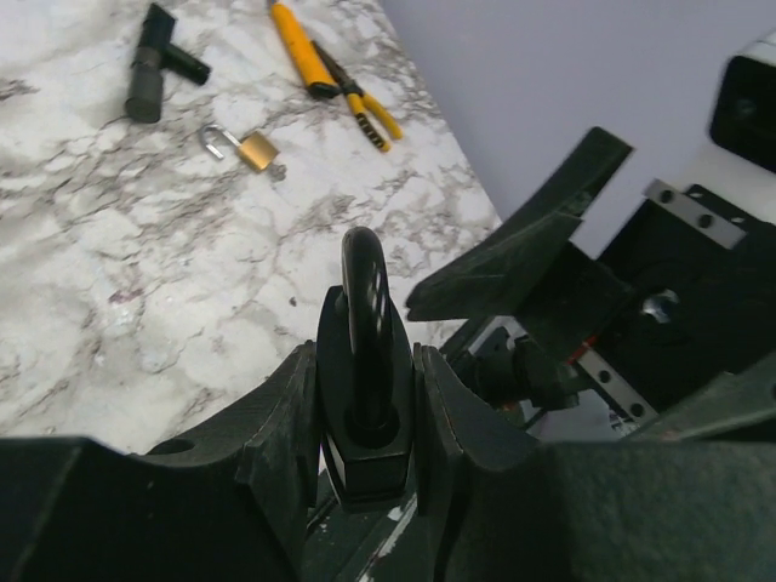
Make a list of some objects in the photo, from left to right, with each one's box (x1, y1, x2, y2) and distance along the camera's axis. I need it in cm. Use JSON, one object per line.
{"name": "brass padlock", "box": [199, 124, 279, 172], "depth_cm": 46.6}
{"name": "yellow black pliers", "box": [312, 41, 403, 152], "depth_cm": 60.4}

